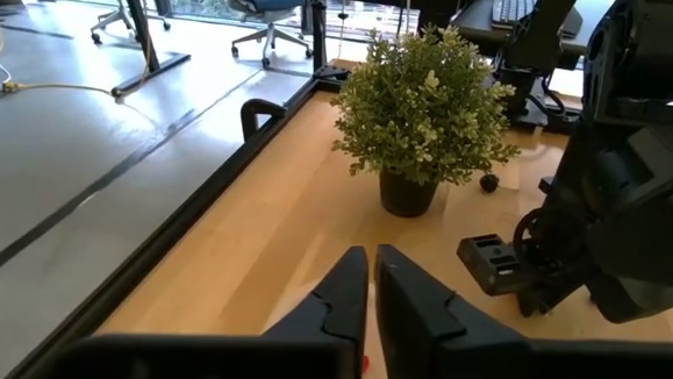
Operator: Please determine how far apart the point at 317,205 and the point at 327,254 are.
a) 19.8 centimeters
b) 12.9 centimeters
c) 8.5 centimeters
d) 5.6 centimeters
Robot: c
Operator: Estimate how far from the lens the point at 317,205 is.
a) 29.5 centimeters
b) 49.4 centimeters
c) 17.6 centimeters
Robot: b
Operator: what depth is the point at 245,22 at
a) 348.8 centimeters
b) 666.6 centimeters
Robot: a
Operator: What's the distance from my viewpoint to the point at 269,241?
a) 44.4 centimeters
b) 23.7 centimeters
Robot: a
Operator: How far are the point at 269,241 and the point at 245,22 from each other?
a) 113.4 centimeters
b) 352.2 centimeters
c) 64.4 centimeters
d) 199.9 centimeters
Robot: b
